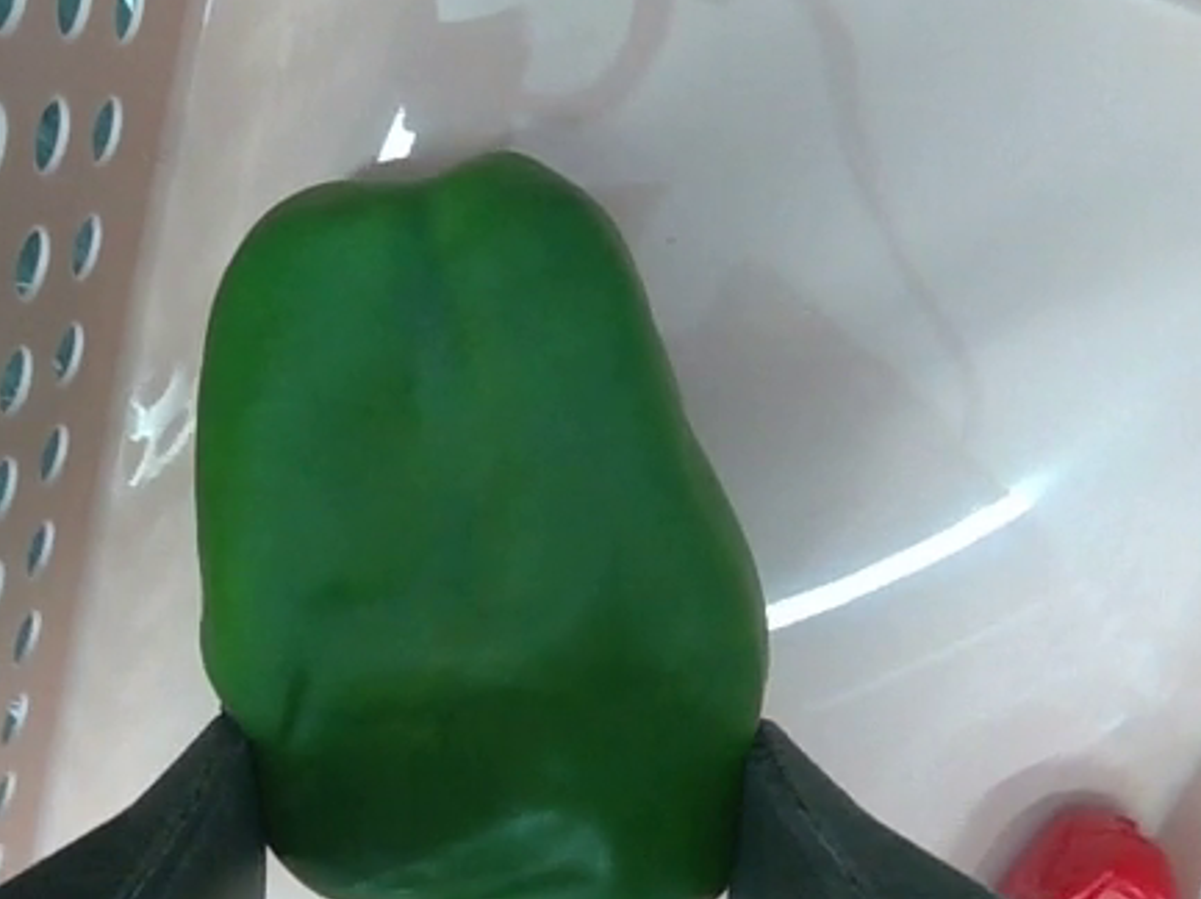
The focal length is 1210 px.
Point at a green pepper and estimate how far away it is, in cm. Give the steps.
Pixel: (484, 611)
Opposite edges: (202, 607), (732, 510)
Span in the image = sqrt((732 - 202)^2 + (607 - 510)^2) = 539 px
Actual span ≈ 5.9 cm
Distance = focal length * actual span / span in the image = 1210 * 5.9 / 539 = 13.2 cm
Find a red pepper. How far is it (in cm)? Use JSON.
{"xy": [1088, 880], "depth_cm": 19.9}
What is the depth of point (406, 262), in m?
0.129
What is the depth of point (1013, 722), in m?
0.207
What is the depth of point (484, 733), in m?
0.126
